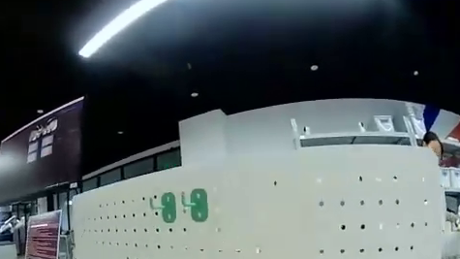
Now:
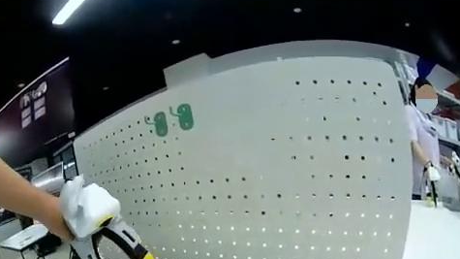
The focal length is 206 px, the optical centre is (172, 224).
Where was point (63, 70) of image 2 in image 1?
[76, 110]
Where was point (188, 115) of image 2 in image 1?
[202, 205]
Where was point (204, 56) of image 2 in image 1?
[220, 112]
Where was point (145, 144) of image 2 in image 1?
[148, 226]
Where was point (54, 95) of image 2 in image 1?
[63, 136]
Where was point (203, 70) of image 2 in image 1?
[219, 127]
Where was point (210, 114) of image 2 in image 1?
[230, 208]
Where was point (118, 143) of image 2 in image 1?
[118, 216]
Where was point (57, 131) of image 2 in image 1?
[59, 178]
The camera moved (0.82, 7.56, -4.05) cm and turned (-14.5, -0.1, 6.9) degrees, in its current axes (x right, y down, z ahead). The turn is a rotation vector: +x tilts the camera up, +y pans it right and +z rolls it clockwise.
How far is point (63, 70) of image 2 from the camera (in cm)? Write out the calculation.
Same point in image 1: (76, 110)
Lens distortion: too large to triangulate
Depth ≈ 52.8 cm
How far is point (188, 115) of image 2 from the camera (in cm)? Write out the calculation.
Same point in image 1: (202, 205)
Lens distortion: too large to triangulate
Depth ≈ 29.3 cm
